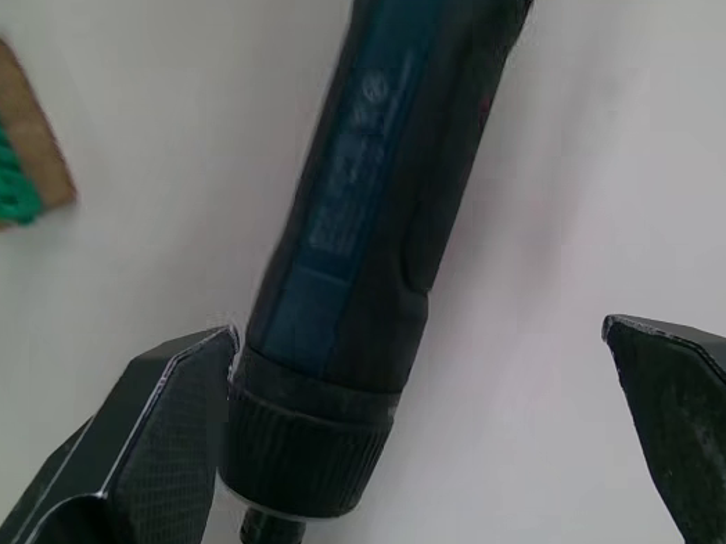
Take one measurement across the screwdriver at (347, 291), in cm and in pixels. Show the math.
True span: about 3.6 cm
Edges: (268, 265), (427, 318)
Span in pixels = sqrt((427 - 268)^2 + (318 - 265)^2) = 168 px
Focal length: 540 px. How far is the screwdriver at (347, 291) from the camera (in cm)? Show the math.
Distance = focal length * true span / span in pixels = 540 * 3.6 / 168 = 11.6 cm
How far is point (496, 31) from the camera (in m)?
0.109
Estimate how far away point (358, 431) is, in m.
0.113
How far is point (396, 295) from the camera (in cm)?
11.2
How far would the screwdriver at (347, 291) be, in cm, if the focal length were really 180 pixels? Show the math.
Distance = focal length * true span / span in pixels = 180 * 3.6 / 168 = 3.9 cm
